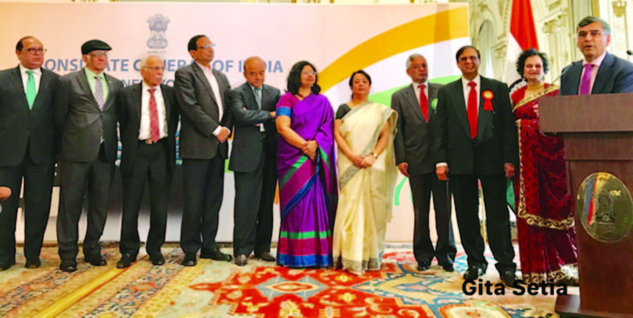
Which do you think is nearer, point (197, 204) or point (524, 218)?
point (524, 218)

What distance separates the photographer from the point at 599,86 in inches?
86.9

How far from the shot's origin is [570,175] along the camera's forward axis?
6.33 feet

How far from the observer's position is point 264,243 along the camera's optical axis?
3.44 metres

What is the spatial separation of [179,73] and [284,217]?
1.35 m

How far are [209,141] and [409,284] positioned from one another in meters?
1.76

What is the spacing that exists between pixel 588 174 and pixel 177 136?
337 cm

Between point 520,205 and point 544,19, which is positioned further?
point 544,19

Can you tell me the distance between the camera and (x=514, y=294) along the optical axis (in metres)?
2.38

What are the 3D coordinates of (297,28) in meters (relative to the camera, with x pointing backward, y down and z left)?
(-4.21, -1.29, 0.19)

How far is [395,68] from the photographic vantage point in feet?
13.8

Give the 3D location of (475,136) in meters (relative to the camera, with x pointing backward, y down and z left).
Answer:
(-2.73, -0.15, -1.01)

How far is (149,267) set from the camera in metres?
3.12

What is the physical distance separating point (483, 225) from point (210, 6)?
340 centimetres

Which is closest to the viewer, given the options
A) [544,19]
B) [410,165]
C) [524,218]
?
[524,218]

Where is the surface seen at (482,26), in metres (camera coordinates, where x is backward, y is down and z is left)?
(-9.70, -2.99, -3.75)

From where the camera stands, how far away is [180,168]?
164 inches

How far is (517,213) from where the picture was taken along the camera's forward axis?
2.71m

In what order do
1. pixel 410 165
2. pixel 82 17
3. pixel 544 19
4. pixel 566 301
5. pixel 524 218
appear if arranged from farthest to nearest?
pixel 544 19 → pixel 82 17 → pixel 410 165 → pixel 524 218 → pixel 566 301

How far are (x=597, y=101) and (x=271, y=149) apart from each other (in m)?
2.24

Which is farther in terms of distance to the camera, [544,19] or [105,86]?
[544,19]

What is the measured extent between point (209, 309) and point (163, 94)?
1809mm

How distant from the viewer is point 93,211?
3.22 meters
